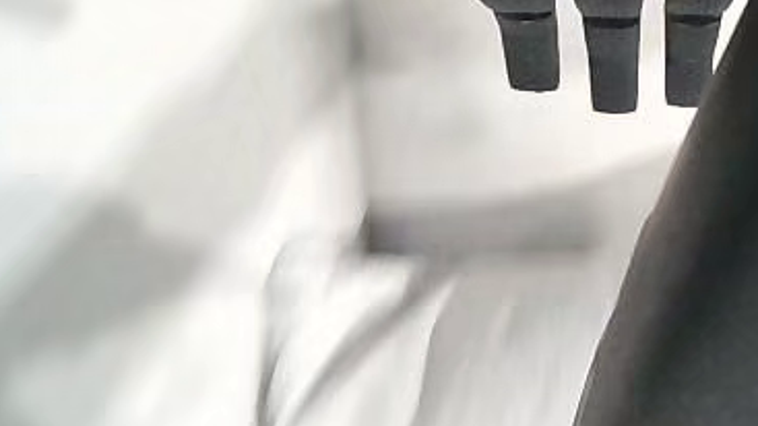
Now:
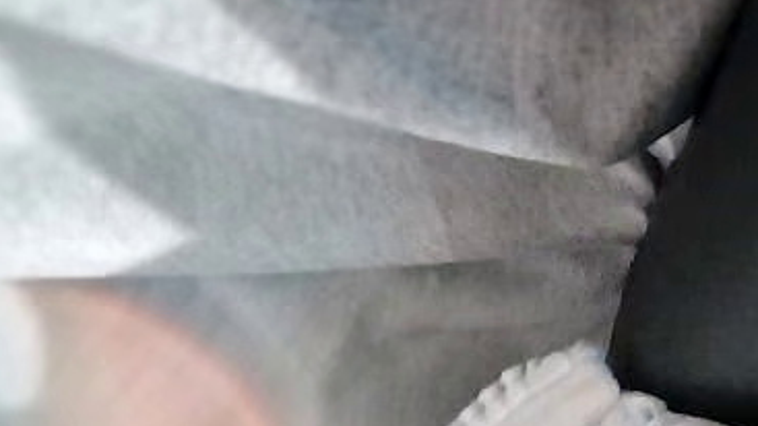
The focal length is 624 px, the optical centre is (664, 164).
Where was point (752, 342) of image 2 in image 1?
moved
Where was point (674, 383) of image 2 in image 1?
moved
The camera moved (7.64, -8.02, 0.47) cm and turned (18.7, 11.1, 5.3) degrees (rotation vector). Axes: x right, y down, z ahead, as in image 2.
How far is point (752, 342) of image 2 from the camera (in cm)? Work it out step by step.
Match in image 1: it moved, so can't triangulate
Depth ~ 7.1 cm
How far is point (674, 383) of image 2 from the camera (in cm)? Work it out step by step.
Match in image 1: it moved, so can't triangulate
Depth ~ 7.4 cm
